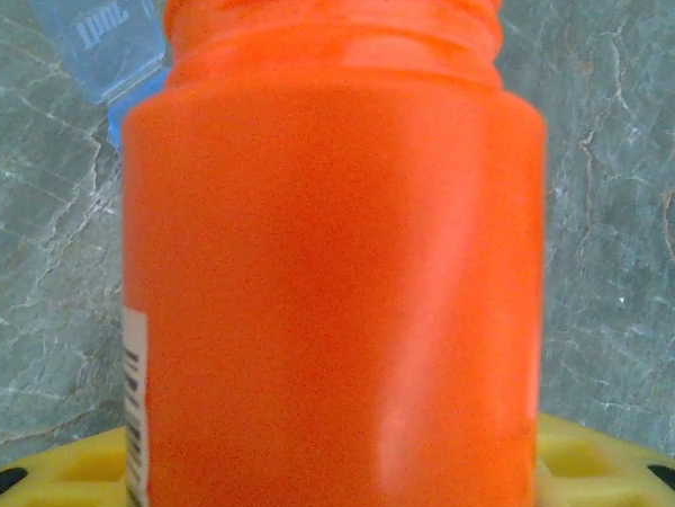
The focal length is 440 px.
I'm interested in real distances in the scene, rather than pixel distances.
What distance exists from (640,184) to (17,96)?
0.29 meters

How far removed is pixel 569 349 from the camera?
20.4 cm

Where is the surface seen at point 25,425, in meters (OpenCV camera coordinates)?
(-0.087, 0.048, 0.120)

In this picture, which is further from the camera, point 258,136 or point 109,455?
point 109,455

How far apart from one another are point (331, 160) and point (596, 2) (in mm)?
288

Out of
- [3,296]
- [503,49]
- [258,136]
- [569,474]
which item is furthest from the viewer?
[503,49]

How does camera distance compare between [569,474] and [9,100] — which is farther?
[9,100]

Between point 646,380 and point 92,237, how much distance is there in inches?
9.98

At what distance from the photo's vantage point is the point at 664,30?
276 millimetres

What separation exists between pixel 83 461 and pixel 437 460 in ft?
0.18

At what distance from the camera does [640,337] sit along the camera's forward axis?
224 mm

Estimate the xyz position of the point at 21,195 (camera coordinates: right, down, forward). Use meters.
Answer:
(-0.094, -0.017, 0.128)

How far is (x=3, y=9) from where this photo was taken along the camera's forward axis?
0.438 feet

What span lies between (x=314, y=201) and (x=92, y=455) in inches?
2.21

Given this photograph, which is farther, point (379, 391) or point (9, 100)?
point (9, 100)

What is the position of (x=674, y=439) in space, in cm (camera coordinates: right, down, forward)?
(16.7, 9.2, 22.2)

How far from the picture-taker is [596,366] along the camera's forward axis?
0.21 metres

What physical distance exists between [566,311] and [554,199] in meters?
0.05

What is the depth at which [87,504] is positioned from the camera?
0.191 ft

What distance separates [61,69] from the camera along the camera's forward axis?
0.14m

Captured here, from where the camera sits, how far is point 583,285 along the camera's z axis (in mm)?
214

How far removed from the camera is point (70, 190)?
0.13 m

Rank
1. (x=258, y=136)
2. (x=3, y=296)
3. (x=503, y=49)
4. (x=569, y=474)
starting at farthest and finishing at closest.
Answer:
(x=503, y=49), (x=3, y=296), (x=569, y=474), (x=258, y=136)
